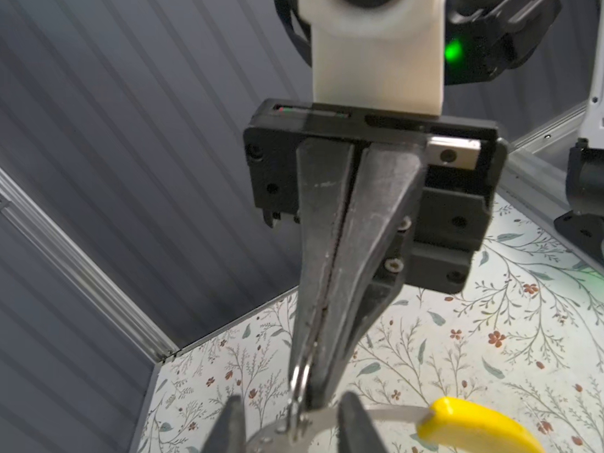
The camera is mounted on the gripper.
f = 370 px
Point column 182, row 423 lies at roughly 61.8 cm from the camera.
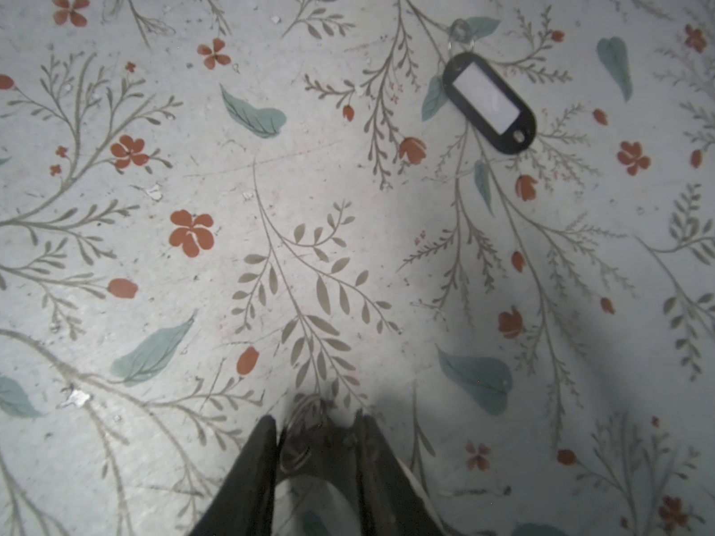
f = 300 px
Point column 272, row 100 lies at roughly 11.6 cm from the camera.
